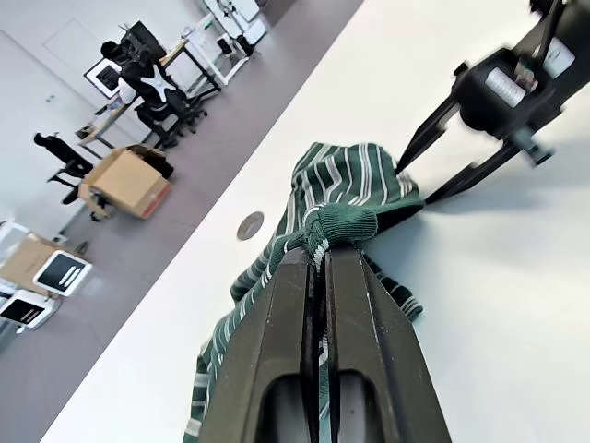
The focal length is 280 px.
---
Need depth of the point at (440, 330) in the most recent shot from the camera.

About 21.1 cm.

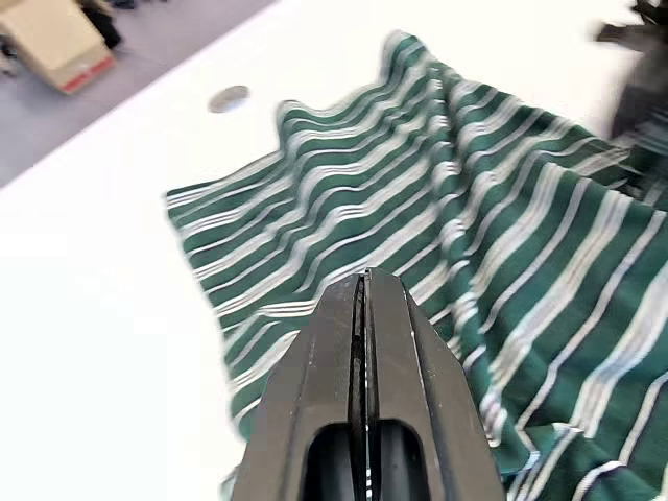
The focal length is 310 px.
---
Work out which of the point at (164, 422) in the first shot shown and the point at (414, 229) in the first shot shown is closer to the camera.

The point at (414, 229) in the first shot shown.

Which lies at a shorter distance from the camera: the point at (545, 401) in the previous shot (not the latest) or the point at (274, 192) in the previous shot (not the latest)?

The point at (545, 401) in the previous shot (not the latest).

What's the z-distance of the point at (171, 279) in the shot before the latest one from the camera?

About 46.7 cm.

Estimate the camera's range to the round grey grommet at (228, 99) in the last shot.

About 40.7 cm.

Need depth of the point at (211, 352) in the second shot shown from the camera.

About 22.6 cm.

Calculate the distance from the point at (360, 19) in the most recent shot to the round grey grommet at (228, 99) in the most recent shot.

About 20.9 cm.

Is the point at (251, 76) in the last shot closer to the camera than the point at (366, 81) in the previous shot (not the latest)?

Yep.

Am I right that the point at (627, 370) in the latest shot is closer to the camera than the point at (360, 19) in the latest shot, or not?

Yep.

